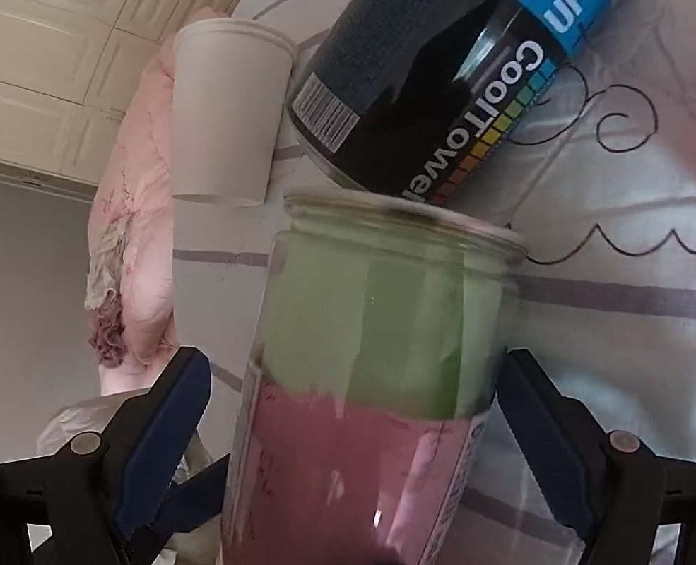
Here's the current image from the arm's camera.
The distance from the camera to point x=682, y=145 is 87 millimeters.
Of point x=207, y=179 and point x=407, y=90, the one with the larger depth is point x=207, y=179.
Looking at point x=550, y=387 and point x=89, y=27, the one further back is point x=89, y=27.
Between point x=405, y=554 and point x=495, y=470, the one lying at greater depth is point x=495, y=470.
As the crow flies, point x=407, y=90 to point x=550, y=387 is 79 millimeters.
